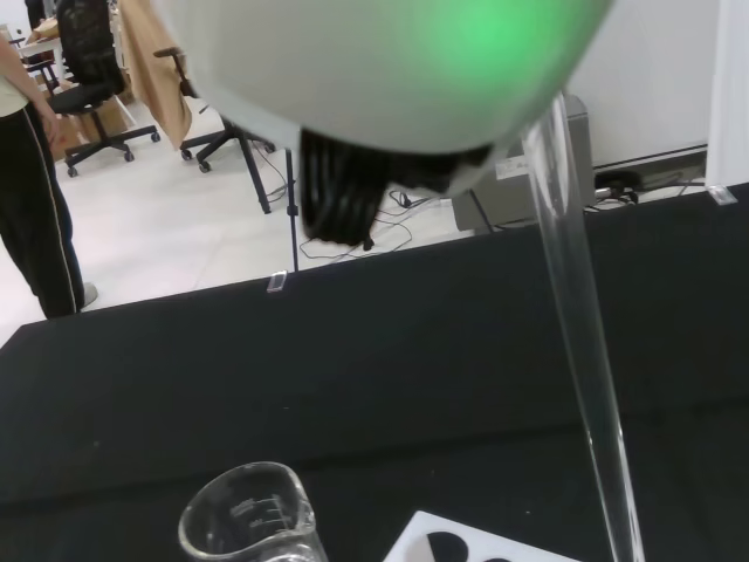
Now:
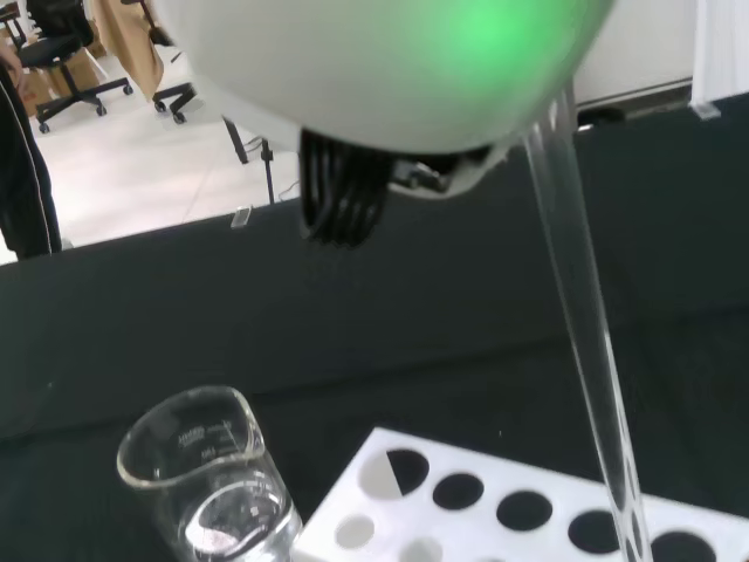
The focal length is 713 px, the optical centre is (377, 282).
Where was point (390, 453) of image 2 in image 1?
[430, 535]
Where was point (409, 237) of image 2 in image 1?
[438, 310]
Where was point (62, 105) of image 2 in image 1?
[91, 150]
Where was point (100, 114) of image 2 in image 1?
[127, 159]
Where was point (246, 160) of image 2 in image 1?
[268, 210]
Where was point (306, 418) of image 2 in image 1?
[341, 488]
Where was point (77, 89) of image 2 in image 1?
[106, 135]
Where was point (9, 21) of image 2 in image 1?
[44, 68]
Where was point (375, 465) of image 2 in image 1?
[416, 548]
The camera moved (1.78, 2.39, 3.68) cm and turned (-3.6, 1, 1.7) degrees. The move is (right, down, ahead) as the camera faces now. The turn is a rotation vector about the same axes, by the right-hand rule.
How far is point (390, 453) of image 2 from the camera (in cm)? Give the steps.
Same point in image 1: (430, 535)
Lens distortion: small
Corrected for the turn = (430, 535) rotated by (3.6, -1, -1.7) degrees = (423, 484)
Disparity in x = 423 - 390 = 33 px
Pixels from centre = 423 - 377 = 46 px
Depth = (focal length * move right - pixels from centre * move ahead) / disparity = (713 * 1.78 - 46 * 3.68) / 33 = (1269.14 - 169.28) / 33 = 1099.86 / 33 = 33.3 cm
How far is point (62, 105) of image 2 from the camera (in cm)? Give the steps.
Same point in image 1: (91, 150)
Lens distortion: small
Corrected for the turn = (91, 150) rotated by (3.6, -1, -1.7) degrees = (68, 111)
Disparity in x = 68 - 62 = 6 px, too small to triangulate
Depth: about 489.8 cm
